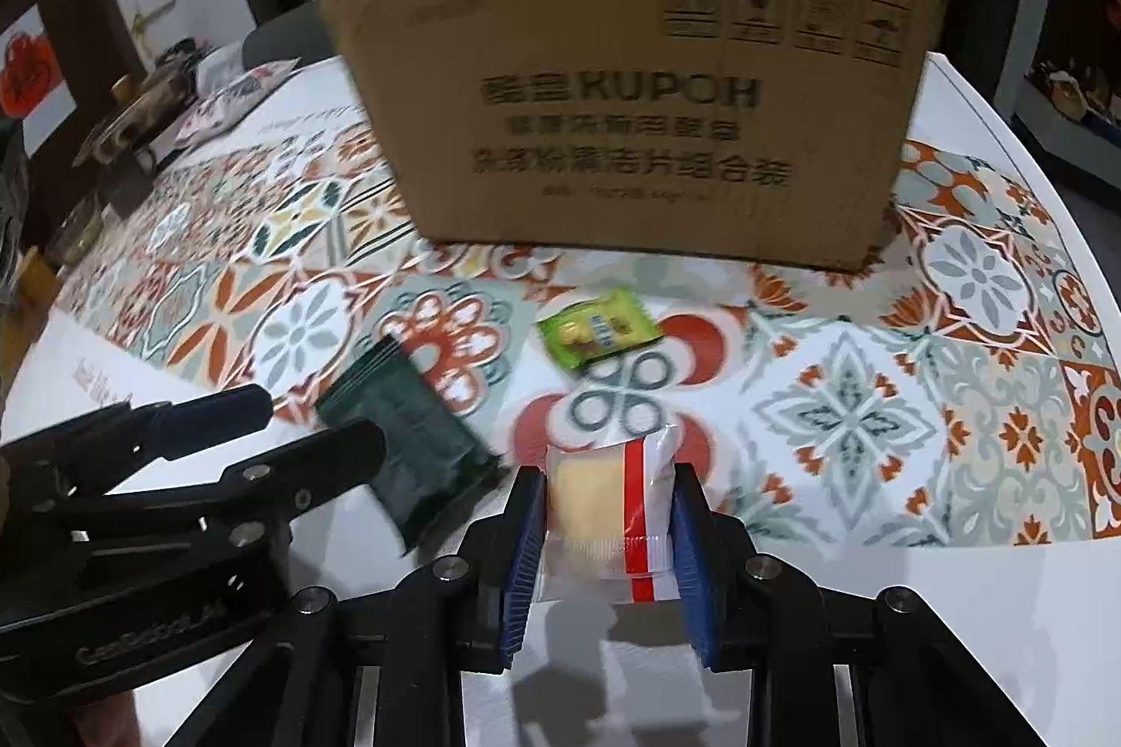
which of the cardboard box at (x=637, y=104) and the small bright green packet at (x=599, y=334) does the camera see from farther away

In terms of distance to the camera, between the cardboard box at (x=637, y=104) and the small bright green packet at (x=599, y=334) the larger belongs to the small bright green packet.

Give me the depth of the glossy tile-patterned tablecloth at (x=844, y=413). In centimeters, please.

From the viewpoint of this photo, the glossy tile-patterned tablecloth at (x=844, y=413) is 17.1 cm away.

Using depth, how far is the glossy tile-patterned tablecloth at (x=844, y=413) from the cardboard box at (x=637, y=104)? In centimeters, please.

Taking depth into account, the glossy tile-patterned tablecloth at (x=844, y=413) and the cardboard box at (x=637, y=104) are 14.3 cm apart.

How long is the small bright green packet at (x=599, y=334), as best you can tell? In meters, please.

The physical length of the small bright green packet at (x=599, y=334) comes to roughly 0.046 m.

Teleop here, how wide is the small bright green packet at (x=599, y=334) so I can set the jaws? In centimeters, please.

The true width of the small bright green packet at (x=599, y=334) is 2.7 cm.

